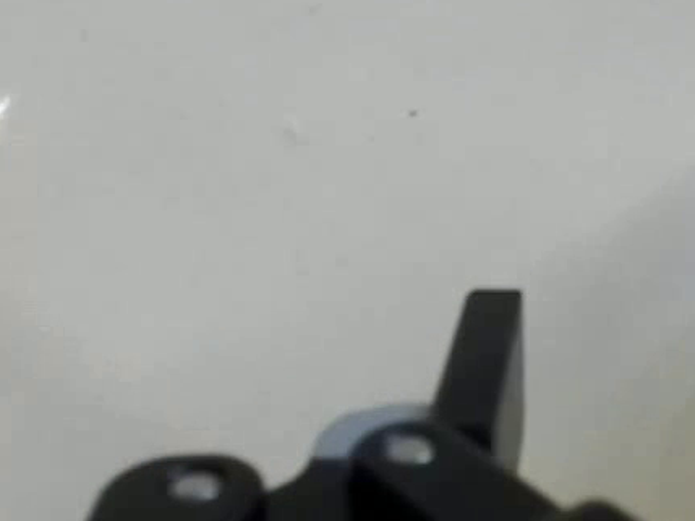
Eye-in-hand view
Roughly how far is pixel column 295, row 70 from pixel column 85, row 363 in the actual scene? 7.0 cm
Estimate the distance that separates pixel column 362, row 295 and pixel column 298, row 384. 2.3 cm
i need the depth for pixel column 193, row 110 22.3 cm
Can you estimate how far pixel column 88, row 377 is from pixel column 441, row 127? 8.3 cm
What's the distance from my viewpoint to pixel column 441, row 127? 22.7 cm
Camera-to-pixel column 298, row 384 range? 25.0 cm
